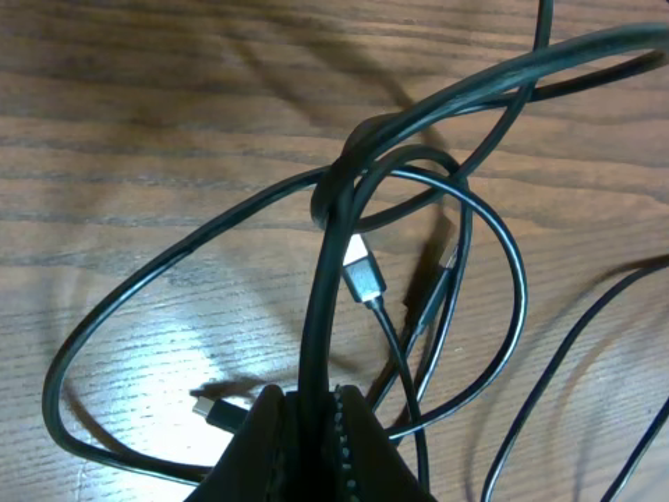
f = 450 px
Query: Looking at this photo, what's the depth of point 357,336? Use cm. Leave out the unit.
Result: 19.9
Query: does point 655,413 sit closer to the lens than point 88,21 does
Answer yes or no.
Result: No.
Query: Determine whether point 579,286 is positioned at a distance of less than 20 centimetres from the camera. Answer yes or no.
Result: No.
Query: Need the closer of point 13,279 and point 271,278 to the camera.
Result: point 13,279
Query: What's the z-distance of point 406,381 from the camera? Use cm. Leave out the unit.
Result: 20.3
Query: So how far is point 88,21 from point 406,381? Use cm. Leave out the unit.
Result: 18.2
